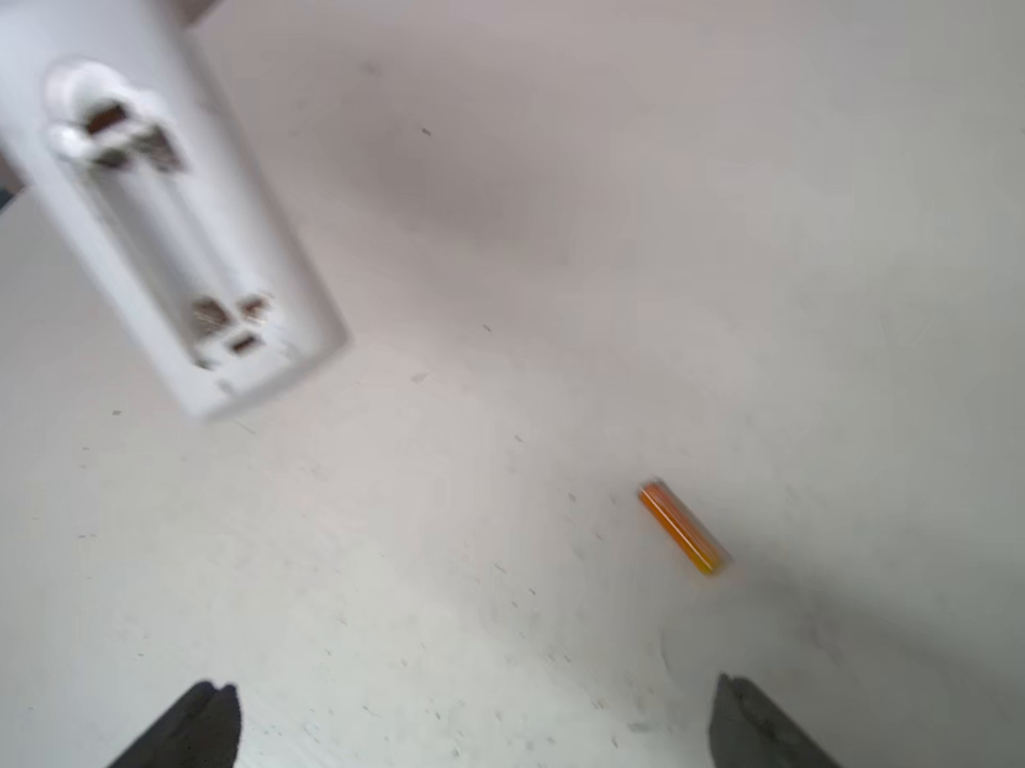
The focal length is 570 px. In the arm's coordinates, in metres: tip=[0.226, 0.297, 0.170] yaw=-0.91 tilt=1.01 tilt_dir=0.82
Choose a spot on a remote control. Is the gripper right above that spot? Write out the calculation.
Remote control: pixel (158, 221)
Spot straight below the gripper: (563, 721)
Error right in the picture ≈ -0.072 m
Error up in the picture ≈ 0.099 m
Picture right, in the arm's axes = (cos(yaw), sin(yaw)) = (cos(-0.91), sin(-0.91)) = (0.614, -0.790)
Picture up, in the arm's axes = (-sin(yaw), cos(yaw)) = (0.790, 0.614)
Move = error right × picture right + error up × picture up = -0.072 × (0.614, -0.790) + 0.099 × (0.790, 0.614) = (0.034, 0.118) m
Target = tip + move = (0.226, 0.297) + (0.034, 0.118) = (0.260, 0.415) m
Length of the move = √(0.034² + 0.118²) = 0.123 m
Lined up (within 0.02 m)? 0.123 ≥ 0.02, so no
